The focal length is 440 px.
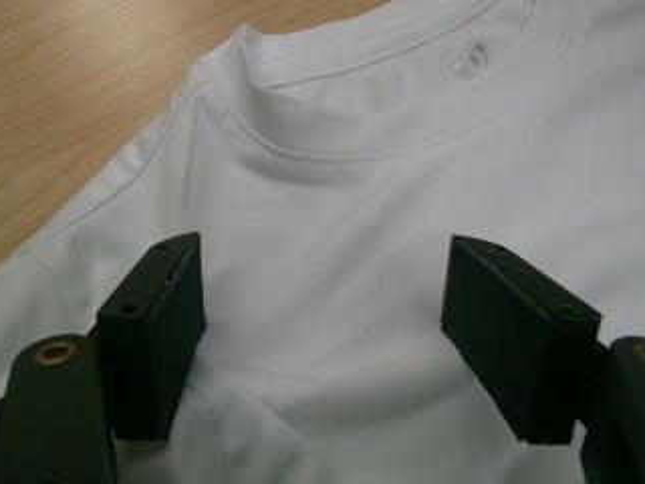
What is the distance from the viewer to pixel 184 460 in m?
0.076

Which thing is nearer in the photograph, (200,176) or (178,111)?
(200,176)

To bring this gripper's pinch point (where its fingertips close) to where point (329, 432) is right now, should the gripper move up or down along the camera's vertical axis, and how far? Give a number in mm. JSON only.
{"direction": "down", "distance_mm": 28}

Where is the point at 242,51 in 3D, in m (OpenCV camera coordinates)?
(-0.025, -0.059, 0.134)

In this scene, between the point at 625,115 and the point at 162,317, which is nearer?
the point at 162,317

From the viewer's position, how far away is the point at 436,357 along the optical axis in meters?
0.090

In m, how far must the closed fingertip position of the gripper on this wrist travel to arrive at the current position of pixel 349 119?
0.041

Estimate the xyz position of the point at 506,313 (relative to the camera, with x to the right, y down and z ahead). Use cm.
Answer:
(3.1, 1.2, 7.6)

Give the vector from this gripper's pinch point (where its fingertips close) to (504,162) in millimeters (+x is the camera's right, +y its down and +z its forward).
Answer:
(47, -28, 4)

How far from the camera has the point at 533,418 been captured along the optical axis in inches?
2.76

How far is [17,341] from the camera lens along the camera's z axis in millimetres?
82

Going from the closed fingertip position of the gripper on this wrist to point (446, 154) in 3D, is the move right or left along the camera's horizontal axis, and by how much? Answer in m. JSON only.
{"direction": "right", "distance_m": 0.032}

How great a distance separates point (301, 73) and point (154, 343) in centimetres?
9.5

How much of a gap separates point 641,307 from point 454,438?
0.171 feet

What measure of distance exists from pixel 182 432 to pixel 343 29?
13.6cm

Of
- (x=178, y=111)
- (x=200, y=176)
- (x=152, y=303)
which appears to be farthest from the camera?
(x=178, y=111)

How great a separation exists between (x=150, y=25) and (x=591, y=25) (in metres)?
0.156

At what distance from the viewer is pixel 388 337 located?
9.2 centimetres

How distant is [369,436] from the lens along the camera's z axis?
0.083 meters

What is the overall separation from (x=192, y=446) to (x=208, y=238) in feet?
0.139

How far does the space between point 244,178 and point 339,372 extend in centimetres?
4.9

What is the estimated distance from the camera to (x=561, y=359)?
0.067 meters

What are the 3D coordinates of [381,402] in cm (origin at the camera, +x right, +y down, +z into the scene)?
(1.1, 3.1, 8.6)

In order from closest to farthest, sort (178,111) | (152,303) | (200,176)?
1. (152,303)
2. (200,176)
3. (178,111)

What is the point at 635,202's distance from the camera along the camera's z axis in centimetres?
11.5

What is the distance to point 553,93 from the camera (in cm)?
13.7
